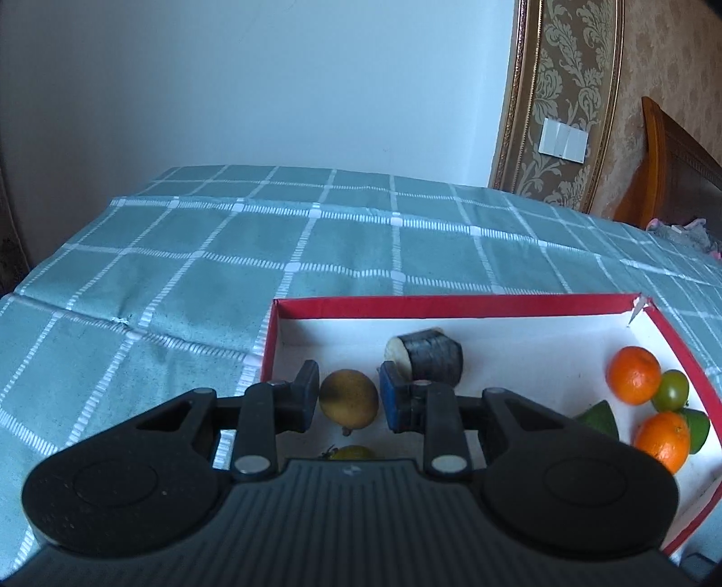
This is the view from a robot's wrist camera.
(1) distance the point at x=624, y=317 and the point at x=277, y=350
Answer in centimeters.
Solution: 28.3
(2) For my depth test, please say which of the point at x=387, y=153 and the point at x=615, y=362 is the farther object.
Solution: point at x=387, y=153
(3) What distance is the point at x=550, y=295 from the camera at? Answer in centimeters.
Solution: 20.3
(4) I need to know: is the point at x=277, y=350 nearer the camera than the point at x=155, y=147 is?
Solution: Yes.
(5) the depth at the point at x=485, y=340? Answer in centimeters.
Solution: 20.5
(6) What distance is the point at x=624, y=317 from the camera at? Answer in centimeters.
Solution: 22.2
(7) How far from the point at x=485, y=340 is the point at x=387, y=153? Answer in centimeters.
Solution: 57.4
